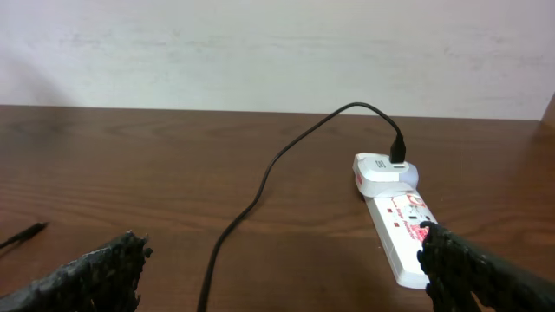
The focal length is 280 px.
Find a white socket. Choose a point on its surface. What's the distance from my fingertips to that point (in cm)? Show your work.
Where the fingertips would meet: pixel (274, 257), depth ≈ 9.5 cm
White socket: pixel (401, 234), depth ≈ 29.3 cm
Ahead = object depth - fingertip depth = 29.3 - 9.5 = 19.8 cm
Right of the fingertips ≈ 13.2 cm
Down from the fingertips ≈ 4.9 cm
Distance = √(ahead² + right² + down²) = √(19.8² + 13.2² + 4.9²) = 24.3 cm
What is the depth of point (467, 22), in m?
0.529
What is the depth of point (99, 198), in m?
0.369
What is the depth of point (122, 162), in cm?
44.2
